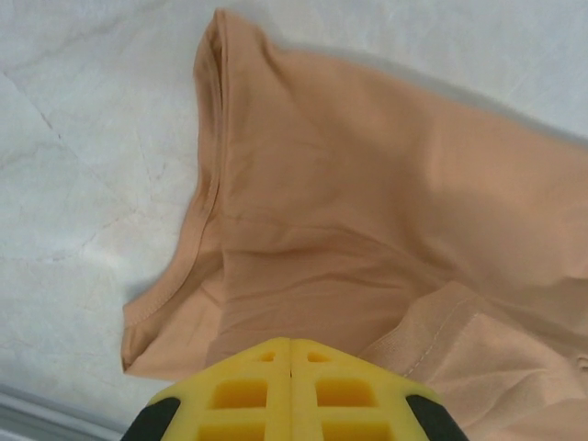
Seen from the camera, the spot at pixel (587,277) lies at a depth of 8 inches.
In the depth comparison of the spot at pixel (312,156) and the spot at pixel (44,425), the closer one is the spot at pixel (312,156).
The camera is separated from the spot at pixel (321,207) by 8 inches.
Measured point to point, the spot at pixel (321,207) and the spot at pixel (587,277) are 6 inches apart.
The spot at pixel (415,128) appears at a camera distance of 8 inches.
